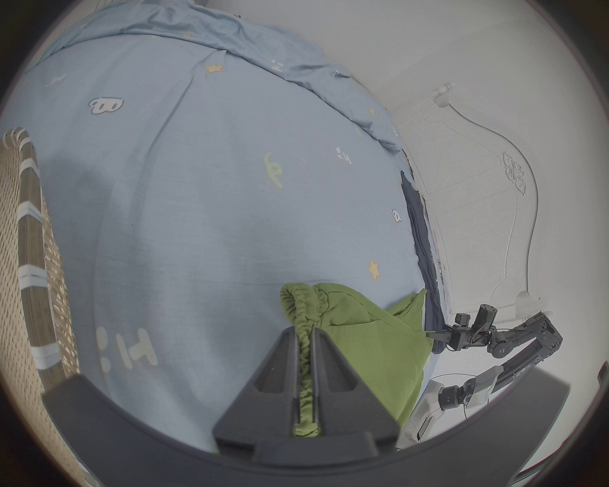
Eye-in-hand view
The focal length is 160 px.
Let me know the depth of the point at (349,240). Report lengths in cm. 25.1cm
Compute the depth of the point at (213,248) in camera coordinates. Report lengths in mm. 130mm
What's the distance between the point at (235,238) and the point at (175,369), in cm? 12.1cm
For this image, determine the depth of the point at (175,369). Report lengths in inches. 3.3in
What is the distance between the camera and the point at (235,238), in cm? 14.4cm
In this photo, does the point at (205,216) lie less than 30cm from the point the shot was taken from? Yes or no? yes
